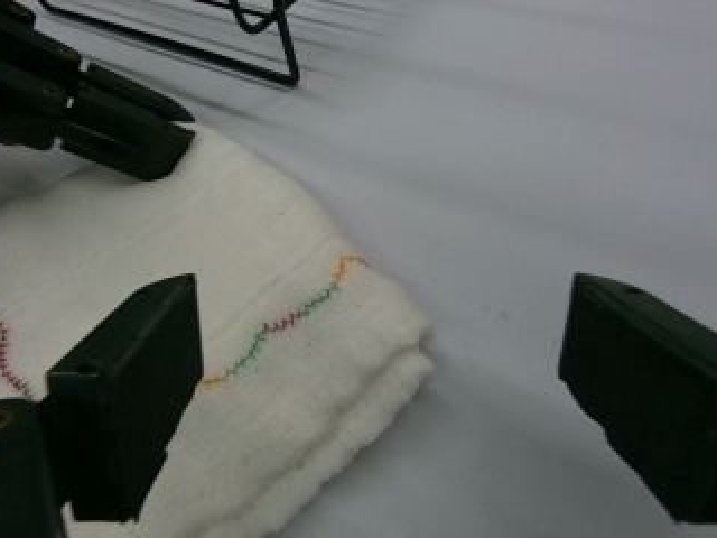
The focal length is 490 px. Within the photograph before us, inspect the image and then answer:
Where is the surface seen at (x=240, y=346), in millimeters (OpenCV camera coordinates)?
(-31, 21, 129)

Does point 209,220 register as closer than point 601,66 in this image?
Yes

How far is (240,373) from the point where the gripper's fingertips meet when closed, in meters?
0.042

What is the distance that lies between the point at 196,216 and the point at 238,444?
76 millimetres

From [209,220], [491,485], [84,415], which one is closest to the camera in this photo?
[84,415]

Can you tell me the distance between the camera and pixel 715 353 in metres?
0.067

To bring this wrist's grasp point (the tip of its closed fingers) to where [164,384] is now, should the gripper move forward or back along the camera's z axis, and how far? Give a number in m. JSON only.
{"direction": "back", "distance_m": 0.039}

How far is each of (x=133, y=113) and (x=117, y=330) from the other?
0.385ft

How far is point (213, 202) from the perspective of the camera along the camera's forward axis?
0.520 feet

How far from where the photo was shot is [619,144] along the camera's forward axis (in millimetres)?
177

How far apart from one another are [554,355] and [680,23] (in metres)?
0.173

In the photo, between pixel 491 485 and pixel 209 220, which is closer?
pixel 491 485

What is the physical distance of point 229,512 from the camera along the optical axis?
0.107 metres

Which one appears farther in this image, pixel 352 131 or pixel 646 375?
pixel 352 131

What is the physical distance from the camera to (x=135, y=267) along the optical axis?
148 mm

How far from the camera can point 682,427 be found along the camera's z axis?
6.8cm

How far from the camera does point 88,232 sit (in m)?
0.158

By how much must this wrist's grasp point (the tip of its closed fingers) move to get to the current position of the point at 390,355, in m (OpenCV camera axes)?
(0.004, 0.015, 0.009)

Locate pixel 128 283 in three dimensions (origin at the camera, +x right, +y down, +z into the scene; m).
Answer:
(-0.069, 0.004, 0.144)

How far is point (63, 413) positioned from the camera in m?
0.059

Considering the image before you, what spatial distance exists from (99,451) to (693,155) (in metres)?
0.194

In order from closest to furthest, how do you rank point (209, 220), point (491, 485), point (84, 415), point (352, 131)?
point (84, 415), point (491, 485), point (209, 220), point (352, 131)

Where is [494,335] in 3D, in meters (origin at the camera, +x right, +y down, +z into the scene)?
(0.038, 0.019, 0.139)

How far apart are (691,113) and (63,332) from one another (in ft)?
0.729

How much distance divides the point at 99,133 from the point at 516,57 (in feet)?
0.558

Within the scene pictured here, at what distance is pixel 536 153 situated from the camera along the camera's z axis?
178 mm

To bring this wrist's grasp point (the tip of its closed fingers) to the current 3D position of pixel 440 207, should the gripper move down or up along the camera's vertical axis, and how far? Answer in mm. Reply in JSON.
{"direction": "up", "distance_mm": 28}
